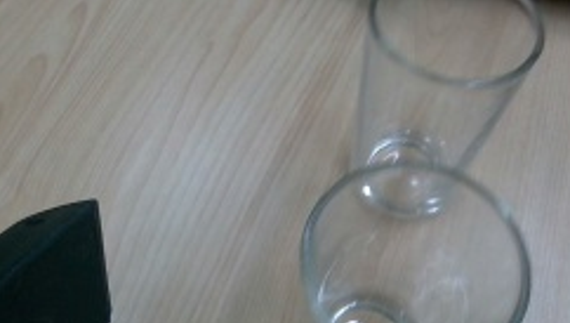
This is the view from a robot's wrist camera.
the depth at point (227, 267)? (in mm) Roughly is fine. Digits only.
251
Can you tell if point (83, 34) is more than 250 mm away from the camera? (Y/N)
Y
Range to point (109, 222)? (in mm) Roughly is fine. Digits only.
266
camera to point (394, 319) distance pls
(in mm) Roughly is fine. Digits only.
233
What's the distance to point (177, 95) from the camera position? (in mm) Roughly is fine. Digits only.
312
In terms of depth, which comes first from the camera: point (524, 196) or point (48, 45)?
point (524, 196)
